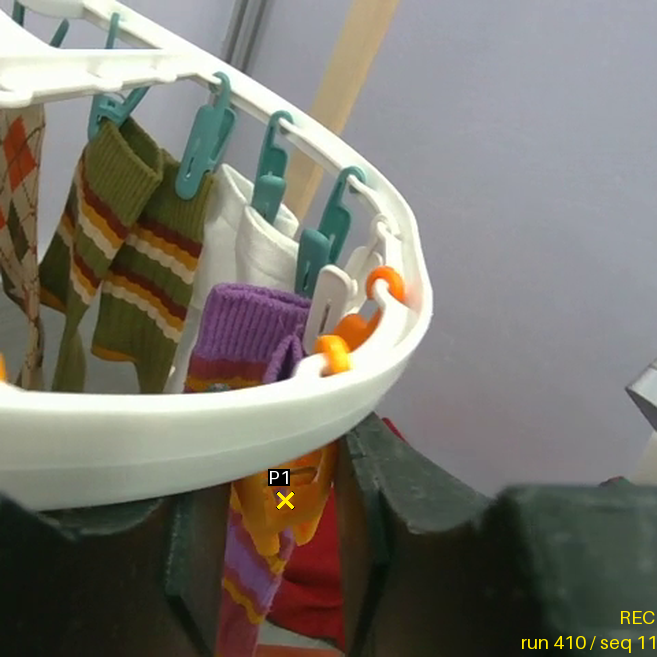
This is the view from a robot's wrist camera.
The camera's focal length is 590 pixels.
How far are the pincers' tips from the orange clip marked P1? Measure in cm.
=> 2.7 centimeters in a straight line.
